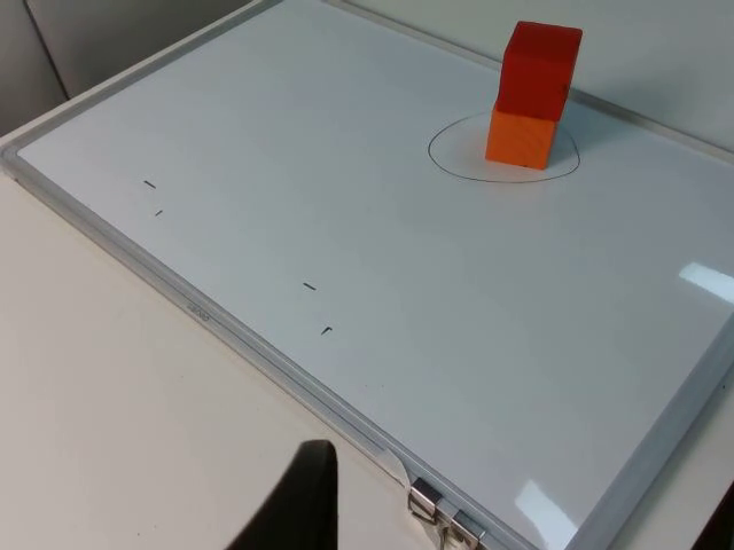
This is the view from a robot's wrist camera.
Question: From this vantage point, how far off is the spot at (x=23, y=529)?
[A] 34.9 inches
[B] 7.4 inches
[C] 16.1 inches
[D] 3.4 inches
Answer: C

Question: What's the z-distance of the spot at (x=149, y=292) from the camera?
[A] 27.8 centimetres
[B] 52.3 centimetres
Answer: B

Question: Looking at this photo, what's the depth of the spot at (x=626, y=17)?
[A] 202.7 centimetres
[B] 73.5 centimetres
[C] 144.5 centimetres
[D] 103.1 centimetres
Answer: B

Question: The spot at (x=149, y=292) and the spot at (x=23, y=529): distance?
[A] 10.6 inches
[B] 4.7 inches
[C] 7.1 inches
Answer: C

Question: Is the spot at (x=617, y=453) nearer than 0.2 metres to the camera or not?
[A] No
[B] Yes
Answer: A

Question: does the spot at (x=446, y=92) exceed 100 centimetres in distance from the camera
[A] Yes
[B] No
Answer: B

